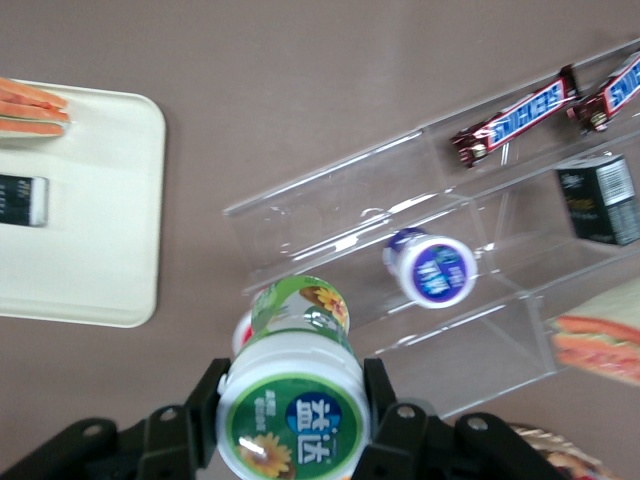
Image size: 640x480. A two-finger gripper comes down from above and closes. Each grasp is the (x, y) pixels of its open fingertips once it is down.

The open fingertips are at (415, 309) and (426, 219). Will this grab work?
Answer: Yes

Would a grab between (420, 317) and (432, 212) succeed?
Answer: Yes

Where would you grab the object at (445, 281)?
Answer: [[401, 303], [453, 226]]

